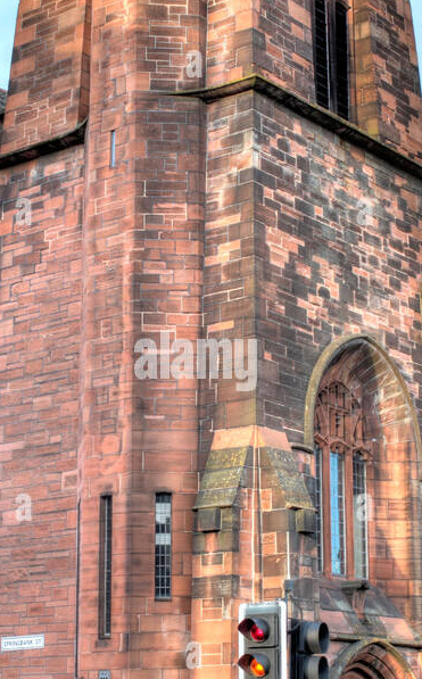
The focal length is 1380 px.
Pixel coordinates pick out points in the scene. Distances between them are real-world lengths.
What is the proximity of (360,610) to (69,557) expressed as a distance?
4.14m

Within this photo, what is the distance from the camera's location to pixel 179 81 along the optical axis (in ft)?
63.1

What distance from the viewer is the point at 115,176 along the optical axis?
1899 cm

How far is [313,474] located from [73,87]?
675 cm

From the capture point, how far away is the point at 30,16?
2166 cm

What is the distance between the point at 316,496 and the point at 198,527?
2610mm

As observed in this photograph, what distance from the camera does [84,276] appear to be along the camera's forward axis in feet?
62.8

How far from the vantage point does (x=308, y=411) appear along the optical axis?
726 inches

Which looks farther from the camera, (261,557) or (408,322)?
(408,322)

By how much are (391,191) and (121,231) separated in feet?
17.1

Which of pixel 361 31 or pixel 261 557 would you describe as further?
pixel 361 31

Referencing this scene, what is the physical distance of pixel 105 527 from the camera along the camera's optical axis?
1762cm

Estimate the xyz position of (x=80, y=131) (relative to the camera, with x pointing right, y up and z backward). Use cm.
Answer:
(-188, 299, -2001)

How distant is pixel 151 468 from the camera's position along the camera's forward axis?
17523 mm

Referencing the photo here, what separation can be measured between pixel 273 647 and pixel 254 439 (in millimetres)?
5523

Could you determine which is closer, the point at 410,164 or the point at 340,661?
the point at 340,661

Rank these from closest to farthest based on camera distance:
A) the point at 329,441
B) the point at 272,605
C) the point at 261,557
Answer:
the point at 272,605 → the point at 261,557 → the point at 329,441

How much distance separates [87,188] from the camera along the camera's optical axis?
1941cm

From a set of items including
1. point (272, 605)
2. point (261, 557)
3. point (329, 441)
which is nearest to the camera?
point (272, 605)

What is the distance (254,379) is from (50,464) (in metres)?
3.39

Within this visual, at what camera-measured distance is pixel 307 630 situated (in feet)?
40.2

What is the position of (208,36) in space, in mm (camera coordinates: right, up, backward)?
(-34, 4243, -19634)

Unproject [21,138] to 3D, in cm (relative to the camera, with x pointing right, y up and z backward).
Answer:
(-288, 305, -2107)
